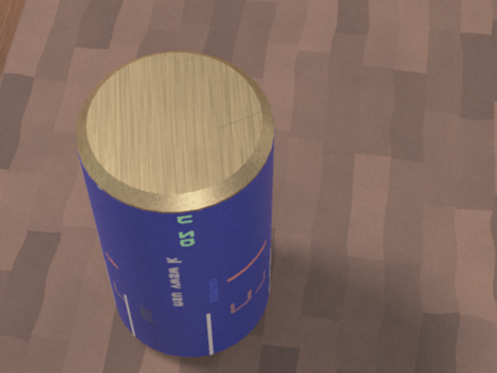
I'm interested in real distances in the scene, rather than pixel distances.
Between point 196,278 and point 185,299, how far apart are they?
0.052ft

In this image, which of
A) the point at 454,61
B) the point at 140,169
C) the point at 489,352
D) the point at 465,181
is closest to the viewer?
the point at 140,169

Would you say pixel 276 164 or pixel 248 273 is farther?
pixel 276 164

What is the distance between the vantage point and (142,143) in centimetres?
33.2

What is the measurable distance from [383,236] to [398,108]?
0.072 meters

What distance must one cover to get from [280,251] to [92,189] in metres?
0.133

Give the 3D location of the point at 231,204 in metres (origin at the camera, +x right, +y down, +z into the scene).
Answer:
(-0.006, 0.006, 0.330)

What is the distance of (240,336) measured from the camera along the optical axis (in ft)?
1.372

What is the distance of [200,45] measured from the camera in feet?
1.689

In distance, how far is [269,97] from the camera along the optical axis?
19.55 inches

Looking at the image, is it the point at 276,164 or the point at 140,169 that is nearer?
the point at 140,169

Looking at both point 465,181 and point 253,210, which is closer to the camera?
point 253,210

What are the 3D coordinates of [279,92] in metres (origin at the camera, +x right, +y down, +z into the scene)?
(0.015, -0.045, 0.498)

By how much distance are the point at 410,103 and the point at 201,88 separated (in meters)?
0.177

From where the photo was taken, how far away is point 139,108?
34.0cm

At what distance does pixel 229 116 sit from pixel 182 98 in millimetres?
17

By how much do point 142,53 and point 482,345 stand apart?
21.8cm

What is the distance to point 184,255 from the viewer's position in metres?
0.346

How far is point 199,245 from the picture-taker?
1.124 feet

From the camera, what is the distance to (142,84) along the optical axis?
1.134 feet

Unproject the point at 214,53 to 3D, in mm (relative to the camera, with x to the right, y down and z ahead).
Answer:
(-17, -67, 512)

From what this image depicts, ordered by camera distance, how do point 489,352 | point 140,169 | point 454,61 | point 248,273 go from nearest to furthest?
point 140,169
point 248,273
point 489,352
point 454,61

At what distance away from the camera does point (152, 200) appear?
0.323 metres
